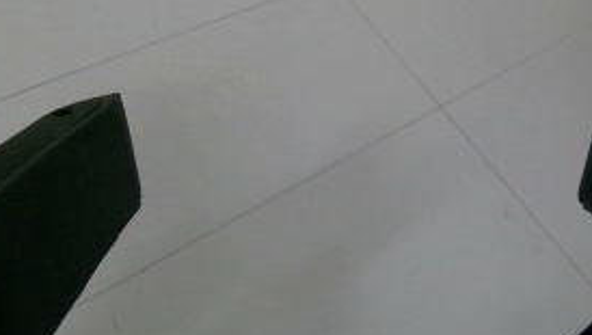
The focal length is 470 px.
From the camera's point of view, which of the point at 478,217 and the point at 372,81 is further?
the point at 372,81

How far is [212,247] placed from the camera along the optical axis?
17.9 centimetres

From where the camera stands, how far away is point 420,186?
19.8cm

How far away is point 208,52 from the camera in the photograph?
8.62 inches

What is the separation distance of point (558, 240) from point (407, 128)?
80 mm

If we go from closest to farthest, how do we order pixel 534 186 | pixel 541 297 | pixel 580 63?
pixel 541 297, pixel 534 186, pixel 580 63

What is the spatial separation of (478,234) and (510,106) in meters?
0.07

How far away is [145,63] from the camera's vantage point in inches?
8.39

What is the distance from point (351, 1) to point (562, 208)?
145mm

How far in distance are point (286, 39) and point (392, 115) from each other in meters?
0.06

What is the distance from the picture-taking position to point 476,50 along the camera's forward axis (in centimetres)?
23.6

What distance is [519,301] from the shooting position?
18.0cm

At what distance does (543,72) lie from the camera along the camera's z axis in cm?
23.4

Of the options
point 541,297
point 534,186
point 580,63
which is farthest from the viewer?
point 580,63

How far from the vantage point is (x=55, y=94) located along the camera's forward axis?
201 millimetres

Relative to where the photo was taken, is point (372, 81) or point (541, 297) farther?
point (372, 81)

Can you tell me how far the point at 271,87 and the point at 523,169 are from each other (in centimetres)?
12.1

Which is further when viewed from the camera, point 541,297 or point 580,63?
point 580,63

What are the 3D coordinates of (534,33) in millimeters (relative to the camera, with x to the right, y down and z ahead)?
(130, -73, 245)

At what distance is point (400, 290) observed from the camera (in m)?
0.18

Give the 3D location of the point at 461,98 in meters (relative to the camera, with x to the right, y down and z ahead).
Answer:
(0.080, -0.033, 0.221)

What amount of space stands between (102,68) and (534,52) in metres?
0.21

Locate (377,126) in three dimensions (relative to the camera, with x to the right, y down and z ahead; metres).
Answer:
(0.037, -0.019, 0.209)
